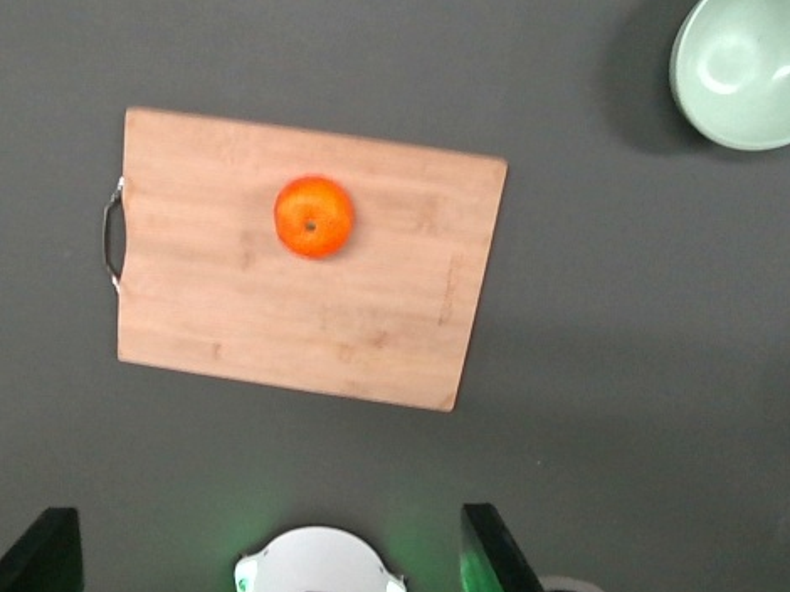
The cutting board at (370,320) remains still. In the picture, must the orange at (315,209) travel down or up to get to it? Down.
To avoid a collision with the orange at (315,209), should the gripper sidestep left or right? Left.
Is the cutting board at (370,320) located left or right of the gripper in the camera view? Right.
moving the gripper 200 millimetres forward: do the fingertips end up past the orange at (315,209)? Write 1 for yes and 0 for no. 0
